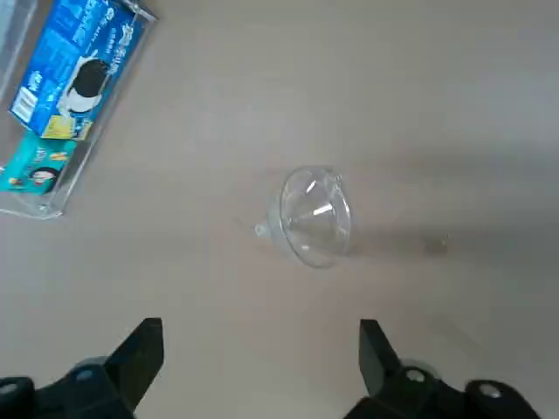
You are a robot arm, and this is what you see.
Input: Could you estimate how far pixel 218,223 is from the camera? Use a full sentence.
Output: Pixel 218,223 has a depth from the camera of 445 mm.
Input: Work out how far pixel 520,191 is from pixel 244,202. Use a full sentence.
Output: The real-world distance between pixel 520,191 and pixel 244,202 is approximately 315 mm.
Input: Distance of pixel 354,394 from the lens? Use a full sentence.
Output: Pixel 354,394 has a depth from the camera of 454 mm.
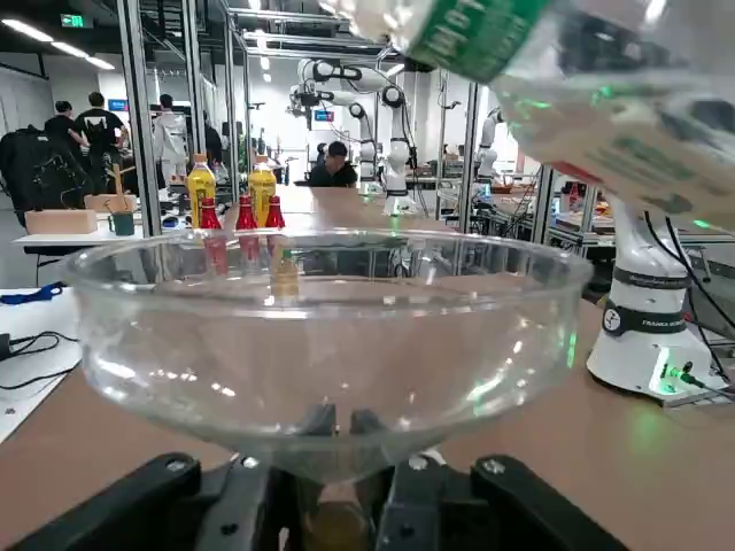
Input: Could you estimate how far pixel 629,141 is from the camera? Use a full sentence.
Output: Pixel 629,141 has a depth from the camera of 164 mm.
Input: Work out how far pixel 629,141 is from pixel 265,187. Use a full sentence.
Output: The real-world distance between pixel 629,141 and pixel 265,187 is approximately 949 mm.
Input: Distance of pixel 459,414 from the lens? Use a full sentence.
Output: Pixel 459,414 has a depth from the camera of 88 mm.
